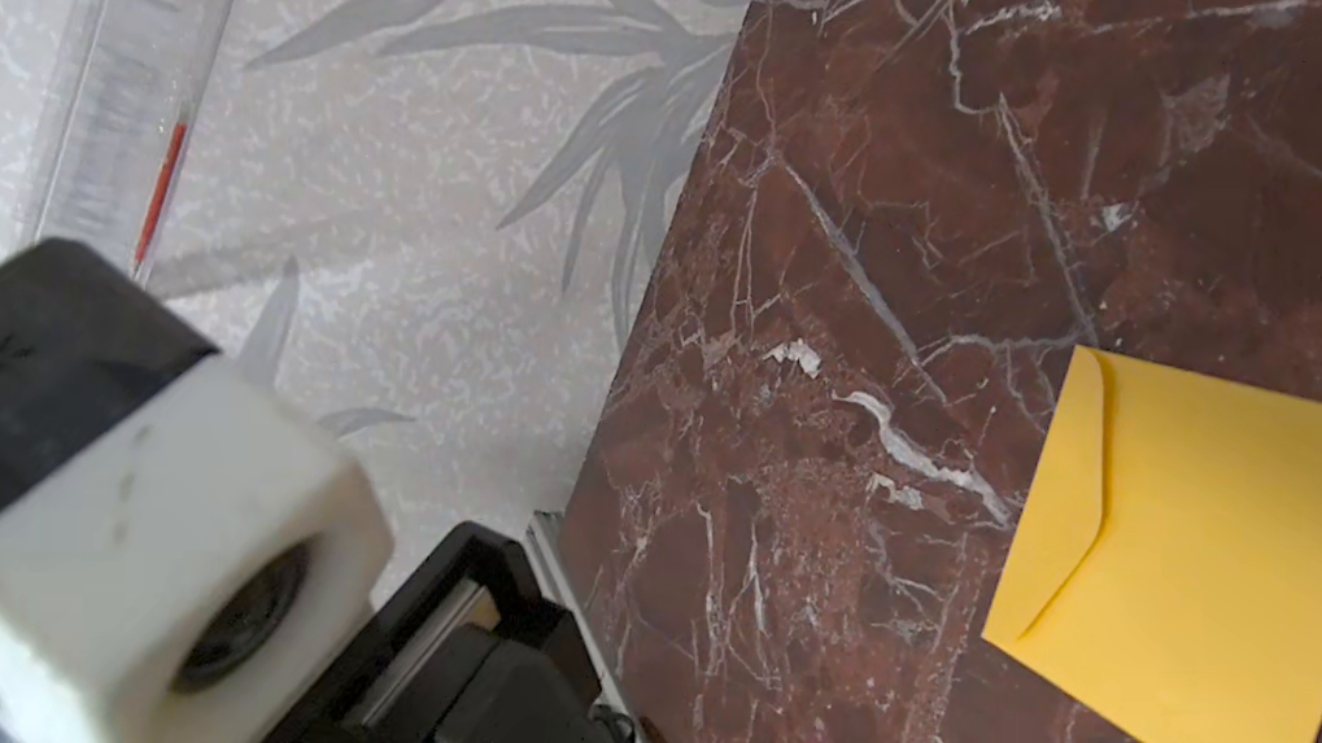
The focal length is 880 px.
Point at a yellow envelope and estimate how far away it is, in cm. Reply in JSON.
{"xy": [1186, 578], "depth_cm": 27.6}
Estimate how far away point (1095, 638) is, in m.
0.30
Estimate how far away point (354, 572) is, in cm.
9.8
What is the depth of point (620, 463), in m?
0.64
